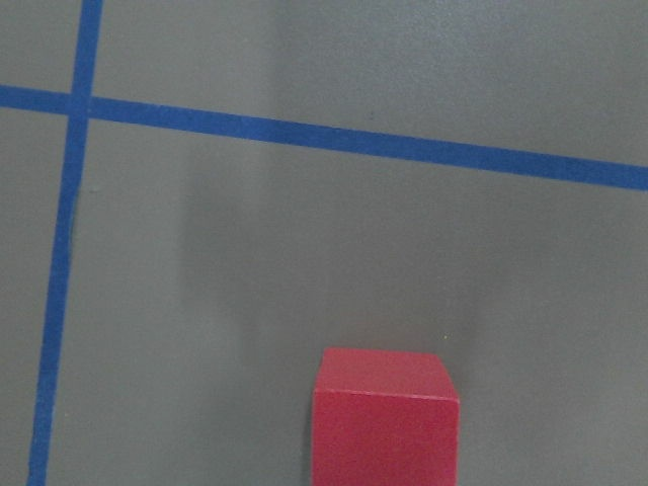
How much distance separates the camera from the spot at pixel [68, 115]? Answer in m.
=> 0.218 m
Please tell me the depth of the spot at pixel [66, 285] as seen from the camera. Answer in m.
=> 0.225 m
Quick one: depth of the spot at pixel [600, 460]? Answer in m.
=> 0.208 m
